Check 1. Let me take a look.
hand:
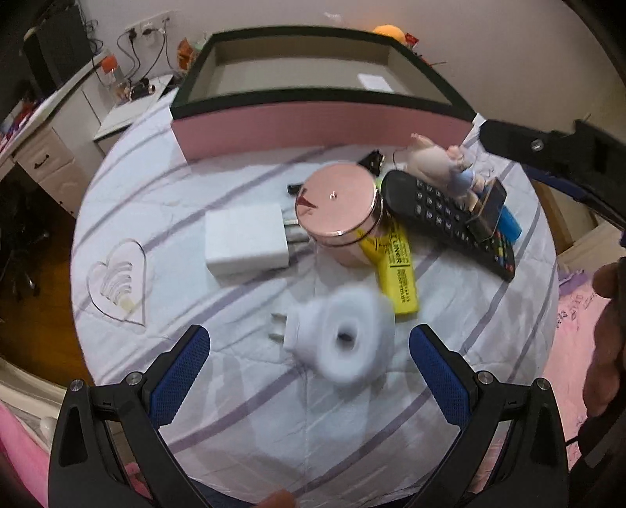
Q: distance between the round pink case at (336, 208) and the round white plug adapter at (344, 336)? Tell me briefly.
Close to 6.1 centimetres.
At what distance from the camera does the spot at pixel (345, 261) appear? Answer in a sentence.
That's 15.1 centimetres.
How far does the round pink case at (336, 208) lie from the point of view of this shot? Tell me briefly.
About 11.7 centimetres.
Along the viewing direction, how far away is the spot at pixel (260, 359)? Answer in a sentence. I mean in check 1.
The depth is 13.0 centimetres.
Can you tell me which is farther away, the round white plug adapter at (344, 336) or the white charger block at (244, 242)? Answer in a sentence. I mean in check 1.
The white charger block, it's more distant.
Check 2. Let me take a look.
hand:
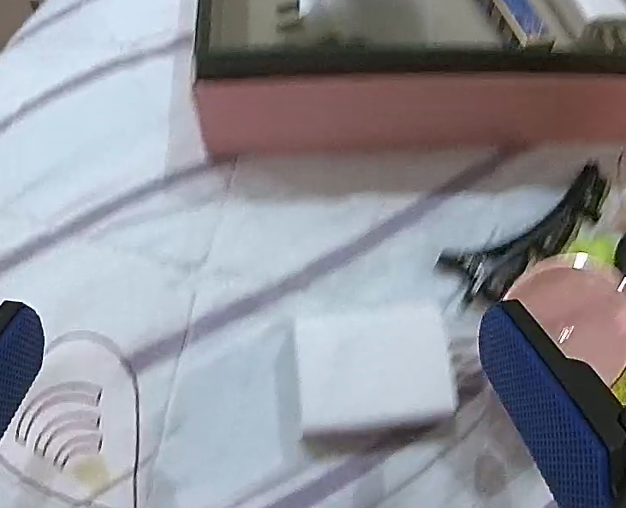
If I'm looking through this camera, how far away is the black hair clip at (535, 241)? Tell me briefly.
About 19.6 centimetres from the camera.
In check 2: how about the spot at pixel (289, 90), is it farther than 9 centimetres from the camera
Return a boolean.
true
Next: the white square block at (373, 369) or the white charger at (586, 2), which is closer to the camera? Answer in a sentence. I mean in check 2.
That would be the white square block.
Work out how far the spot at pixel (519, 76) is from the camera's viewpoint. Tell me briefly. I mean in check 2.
Depth: 17.8 centimetres.
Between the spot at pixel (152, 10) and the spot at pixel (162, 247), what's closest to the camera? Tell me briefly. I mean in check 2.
The spot at pixel (162, 247), by the look of it.
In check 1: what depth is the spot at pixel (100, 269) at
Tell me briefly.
Around 13.8 centimetres.
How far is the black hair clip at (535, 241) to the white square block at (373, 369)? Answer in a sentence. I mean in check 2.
They're about 8.6 centimetres apart.
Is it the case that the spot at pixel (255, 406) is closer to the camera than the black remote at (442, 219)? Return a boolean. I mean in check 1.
true
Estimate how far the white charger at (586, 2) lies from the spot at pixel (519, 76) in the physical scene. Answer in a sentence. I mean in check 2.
That's roughly 10.6 centimetres.
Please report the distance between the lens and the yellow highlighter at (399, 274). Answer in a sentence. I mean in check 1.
It's about 14.7 centimetres away.
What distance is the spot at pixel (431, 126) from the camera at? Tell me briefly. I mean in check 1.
About 18.3 centimetres.
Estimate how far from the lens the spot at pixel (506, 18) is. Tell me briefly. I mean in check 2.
About 22.9 centimetres.
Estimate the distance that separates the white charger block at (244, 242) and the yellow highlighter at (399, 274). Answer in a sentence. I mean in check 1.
The distance is about 9.8 centimetres.
